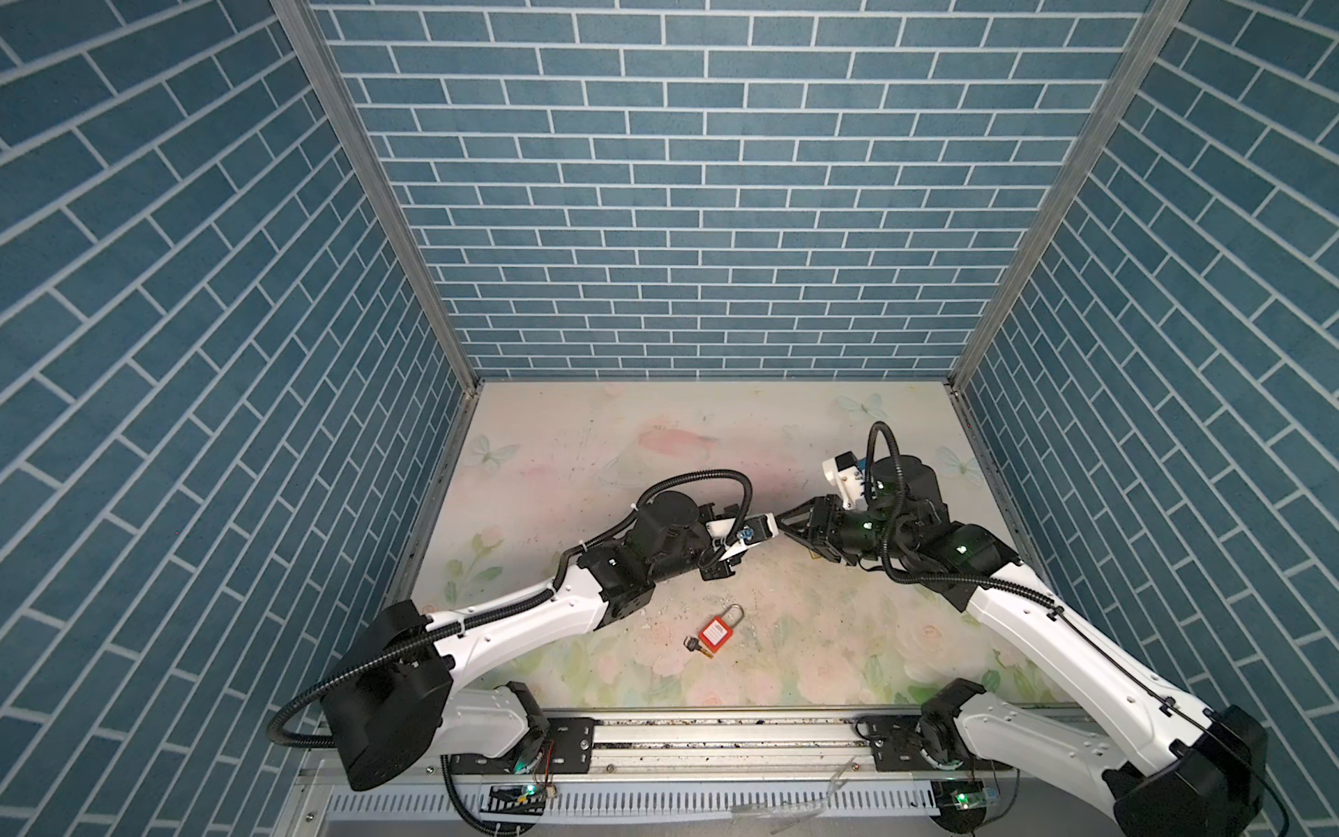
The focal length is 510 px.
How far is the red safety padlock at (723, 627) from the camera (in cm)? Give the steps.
Real size ≈ 9.4 cm
Edge pixels: (703, 647), (743, 607)
Apparent size = √((743 - 703)² + (647 - 607)²) = 57 px
Distance from the camera = focal length · real size / apparent size = 510 · 9.4 / 57 = 84.1 cm
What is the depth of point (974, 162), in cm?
88.7
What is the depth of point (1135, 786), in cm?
41.6
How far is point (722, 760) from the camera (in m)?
0.746
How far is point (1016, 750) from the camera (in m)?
0.571
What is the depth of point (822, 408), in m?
1.194
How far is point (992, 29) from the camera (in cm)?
74.1
